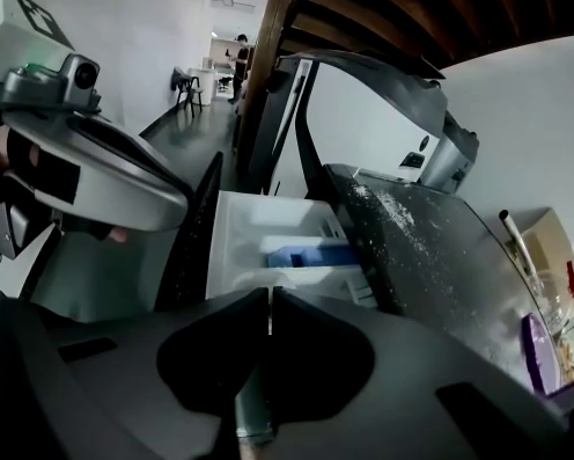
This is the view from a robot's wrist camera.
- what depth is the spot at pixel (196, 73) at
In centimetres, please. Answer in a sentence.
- In camera coordinates, the spot at pixel (196, 73) has a depth of 217.8 centimetres.
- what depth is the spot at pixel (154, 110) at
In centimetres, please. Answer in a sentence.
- In camera coordinates, the spot at pixel (154, 110) has a depth of 164.9 centimetres.
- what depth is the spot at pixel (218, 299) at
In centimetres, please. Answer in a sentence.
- In camera coordinates, the spot at pixel (218, 299) has a depth of 8.5 centimetres.
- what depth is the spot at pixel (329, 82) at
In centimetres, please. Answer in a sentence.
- In camera coordinates, the spot at pixel (329, 82) has a depth of 37.3 centimetres.
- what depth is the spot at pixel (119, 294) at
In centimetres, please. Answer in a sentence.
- In camera coordinates, the spot at pixel (119, 294) has a depth of 62.9 centimetres.
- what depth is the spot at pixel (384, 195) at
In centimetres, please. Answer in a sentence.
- In camera coordinates, the spot at pixel (384, 195) has a depth of 22.7 centimetres.
